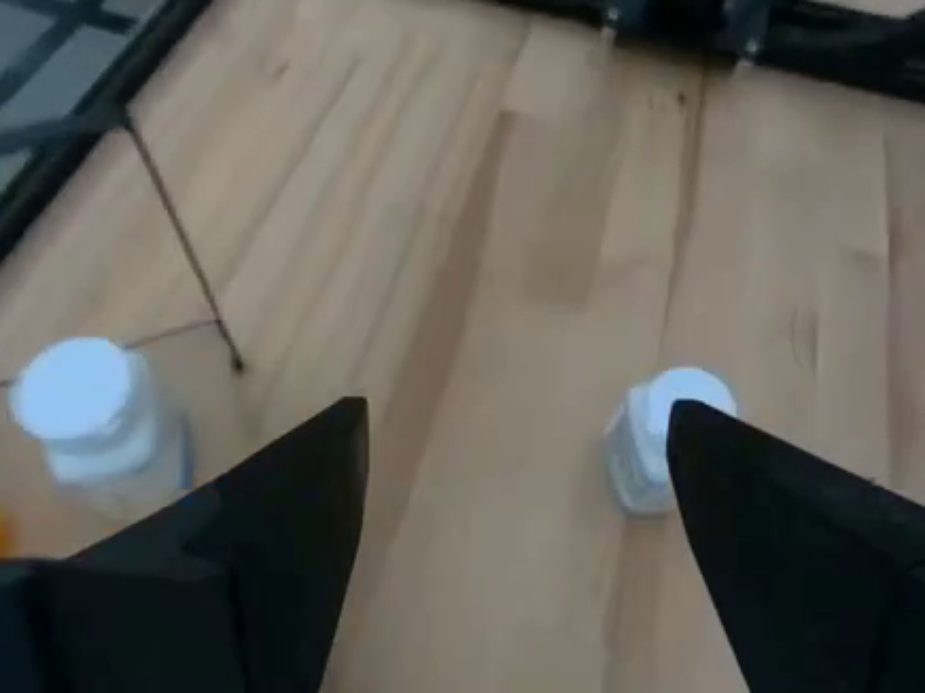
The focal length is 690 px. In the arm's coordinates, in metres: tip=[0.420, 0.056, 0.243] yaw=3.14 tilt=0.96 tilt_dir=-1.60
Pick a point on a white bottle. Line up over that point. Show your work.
White bottle: at (637, 435)
Where the gripper would land: (470, 671)
Error right in the image ≈ 0.073 m
Error up in the image ≈ 0.086 m
Image right, in the arm's axes = (cos(yaw), sin(yaw)) = (cos(3.14), sin(3.14)) = (-1.000, 0.002)
Image up, in the arm's axes = (-sin(yaw), cos(yaw)) = (-0.002, -1.000)
Move = error right * image right + error up * image up = 0.073 * (-1.000, 0.002) + 0.086 * (-0.002, -1.000) = (-0.073, -0.086) m
New position = tip + move = (0.420, 0.056) + (-0.073, -0.086) = (0.347, -0.030) m
Distance to move = sqrt((-0.073)^2 + (-0.086)^2) = 0.113 m
Lined up before the move (within 0.02 m)? 0.113 >= 0.02, so no
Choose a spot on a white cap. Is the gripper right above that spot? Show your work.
White cap: at (71, 397)
Where the gripper would land: (470, 671)
Error right in the image ≈ -0.141 m
Error up in the image ≈ 0.063 m
Image right, in the arm's axes = (cos(yaw), sin(yaw)) = (cos(3.14), sin(3.14)) = (-1.000, 0.002)
Image up, in the arm's axes = (-sin(yaw), cos(yaw)) = (-0.002, -1.000)
Move = error right * image right + error up * image up = -0.141 * (-1.000, 0.002) + 0.063 * (-0.002, -1.000) = (0.141, -0.063) m
New position = tip + move = (0.420, 0.056) + (0.141, -0.063) = (0.561, -0.007) m
Distance to move = sqrt(0.141^2 + (-0.063)^2) = 0.154 m
Lined up (within 0.02 m)? 0.154 >= 0.02, so no
